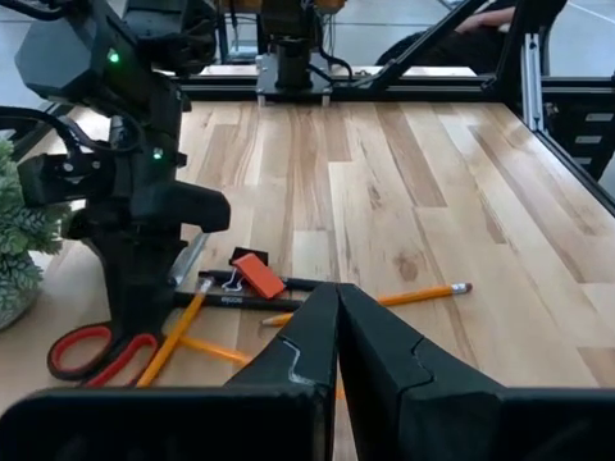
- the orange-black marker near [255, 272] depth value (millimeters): 363
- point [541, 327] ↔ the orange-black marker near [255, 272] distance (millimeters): 244
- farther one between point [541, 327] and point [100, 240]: point [541, 327]
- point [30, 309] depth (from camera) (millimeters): 349
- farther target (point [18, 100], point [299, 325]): point [18, 100]
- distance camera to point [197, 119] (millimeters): 643
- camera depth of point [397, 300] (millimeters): 358
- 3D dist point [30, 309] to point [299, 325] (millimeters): 360
